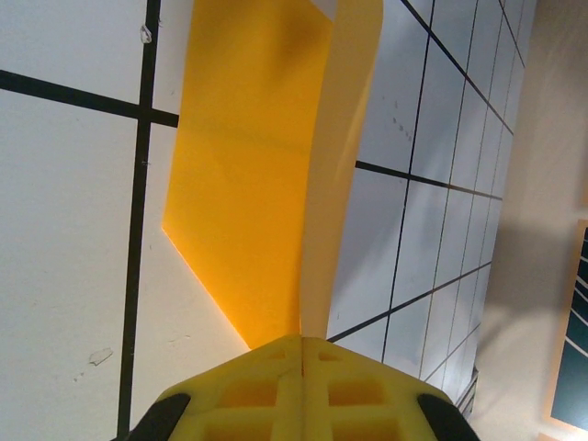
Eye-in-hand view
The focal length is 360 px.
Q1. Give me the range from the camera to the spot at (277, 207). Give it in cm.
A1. 14.6

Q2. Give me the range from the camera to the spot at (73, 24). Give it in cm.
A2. 8.6

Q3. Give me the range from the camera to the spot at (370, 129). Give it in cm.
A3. 20.5

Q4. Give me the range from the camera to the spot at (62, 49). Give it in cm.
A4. 8.5

